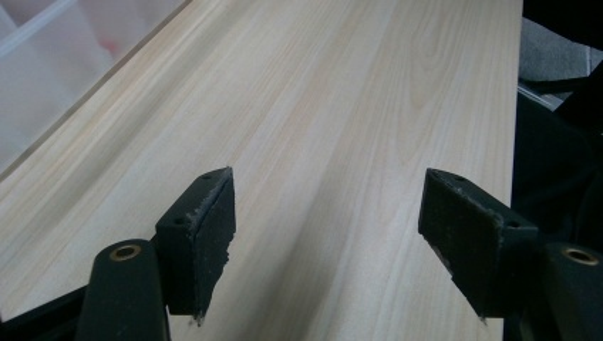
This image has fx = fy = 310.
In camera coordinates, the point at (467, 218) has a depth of 7.7 centimeters.
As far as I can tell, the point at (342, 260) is 14.4 centimeters from the camera.
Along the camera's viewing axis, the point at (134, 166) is 14.1 centimeters out.
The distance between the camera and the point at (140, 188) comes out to 13.7 centimeters.
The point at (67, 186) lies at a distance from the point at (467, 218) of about 15.2 centimeters.
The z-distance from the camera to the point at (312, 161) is 16.2 centimeters.
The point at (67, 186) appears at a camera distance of 13.1 centimeters.
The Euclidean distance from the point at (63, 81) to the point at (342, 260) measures 14.2 centimeters.
